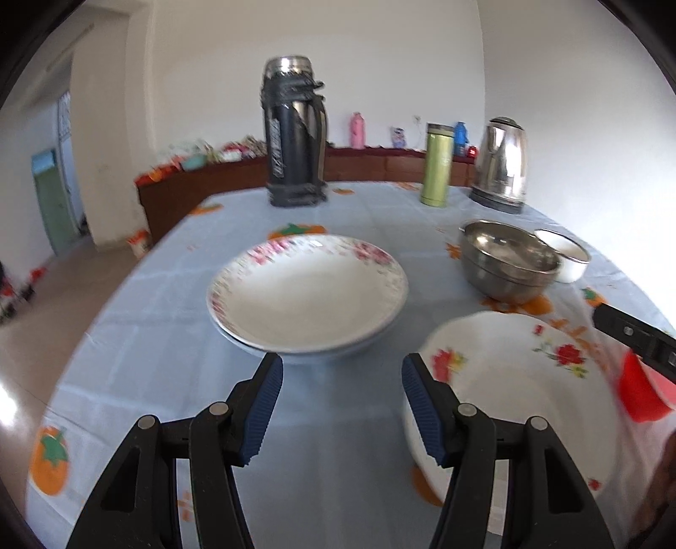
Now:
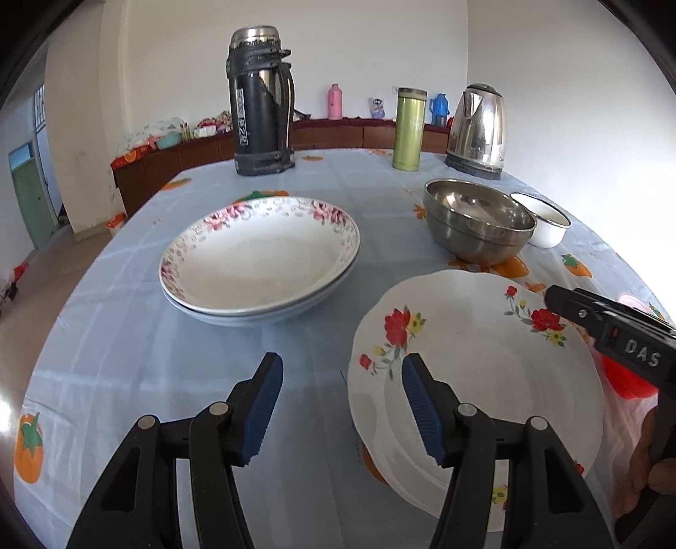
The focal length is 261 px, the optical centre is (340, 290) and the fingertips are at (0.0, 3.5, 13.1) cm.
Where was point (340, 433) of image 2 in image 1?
[392, 462]
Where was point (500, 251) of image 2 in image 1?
[527, 291]
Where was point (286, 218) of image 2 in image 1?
[330, 257]
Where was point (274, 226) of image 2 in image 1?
[319, 264]
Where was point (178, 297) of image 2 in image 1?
[230, 330]
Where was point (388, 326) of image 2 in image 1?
[436, 365]
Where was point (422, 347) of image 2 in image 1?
[463, 382]
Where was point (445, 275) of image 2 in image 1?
[481, 317]
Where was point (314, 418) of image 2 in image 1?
[368, 448]
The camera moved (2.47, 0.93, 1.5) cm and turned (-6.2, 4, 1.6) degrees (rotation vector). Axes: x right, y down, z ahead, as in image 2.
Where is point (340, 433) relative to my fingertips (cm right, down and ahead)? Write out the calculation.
Same point in image 1: (392, 462)
Lens distortion: too large to triangulate
Depth ≈ 12.7 cm
Right of the camera ≈ 0.0 cm
Down from the camera ≈ 7.8 cm
From the fingertips = (right, down, depth) - fingertips = (0.0, 7.8, 12.7) - (0.0, 3.5, 13.1) = (0.0, 4.3, -0.4) cm
Is that point where the fingertips would close? no
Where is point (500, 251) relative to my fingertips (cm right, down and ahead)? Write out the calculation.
Same point in image 1: (527, 291)
Lens distortion: too large to triangulate
Depth ≈ 20.5 cm
Right of the camera ≈ 14.6 cm
Down from the camera ≈ -3.7 cm
From the fingertips = (right, down, depth) - fingertips = (14.6, -3.7, 20.5) - (0.0, 3.5, 13.1) = (14.6, -7.2, 7.4) cm
Is that point where the fingertips would close? no
